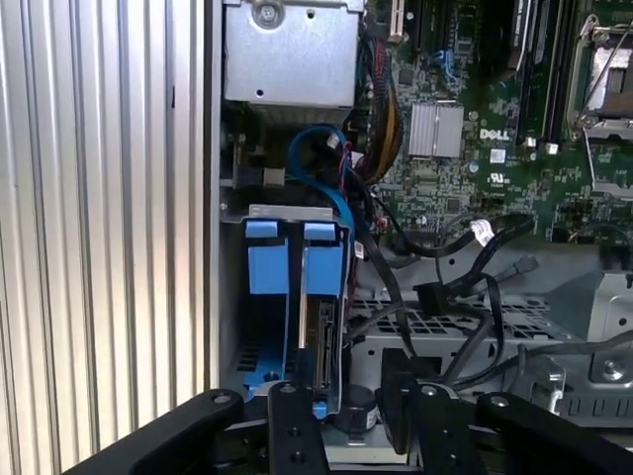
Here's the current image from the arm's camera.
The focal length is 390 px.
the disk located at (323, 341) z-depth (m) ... 0.22
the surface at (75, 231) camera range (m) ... 0.36
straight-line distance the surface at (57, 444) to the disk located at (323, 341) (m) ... 0.35
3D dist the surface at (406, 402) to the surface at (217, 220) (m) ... 0.12
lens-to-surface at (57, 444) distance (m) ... 0.39
